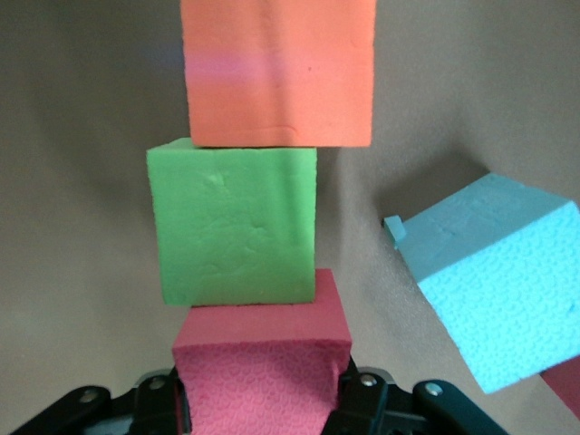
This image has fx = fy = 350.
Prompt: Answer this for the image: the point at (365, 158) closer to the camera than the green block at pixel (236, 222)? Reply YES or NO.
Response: NO

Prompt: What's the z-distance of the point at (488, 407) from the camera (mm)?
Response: About 215 millimetres from the camera.

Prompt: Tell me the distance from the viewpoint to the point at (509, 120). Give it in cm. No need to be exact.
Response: Its depth is about 17 centimetres.

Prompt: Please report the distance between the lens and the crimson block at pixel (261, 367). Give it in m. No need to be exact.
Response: Roughly 0.11 metres from the viewpoint.

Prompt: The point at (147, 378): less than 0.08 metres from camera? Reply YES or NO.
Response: NO

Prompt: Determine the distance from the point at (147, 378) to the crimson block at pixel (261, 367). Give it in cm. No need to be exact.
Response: 4 centimetres

